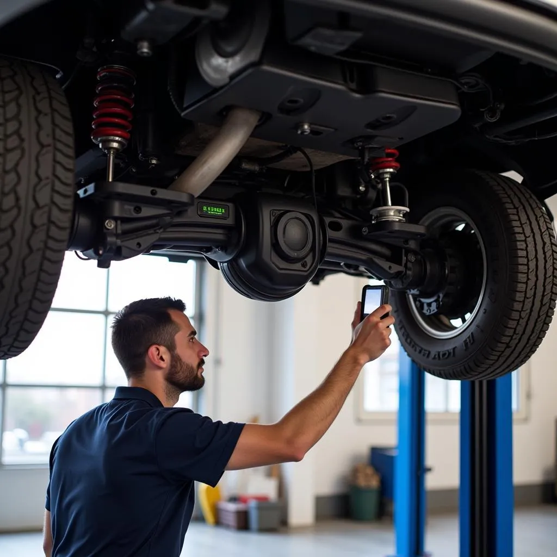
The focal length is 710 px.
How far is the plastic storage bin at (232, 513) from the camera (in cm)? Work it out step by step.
Endpoints: (217, 515), (247, 515)
Physical size ~ 28.4 cm
Size in pixels = 247 - 217 = 30 px
Depth = focal length * physical size / size in pixels = 710 * 28.4 / 30 = 672.1 cm
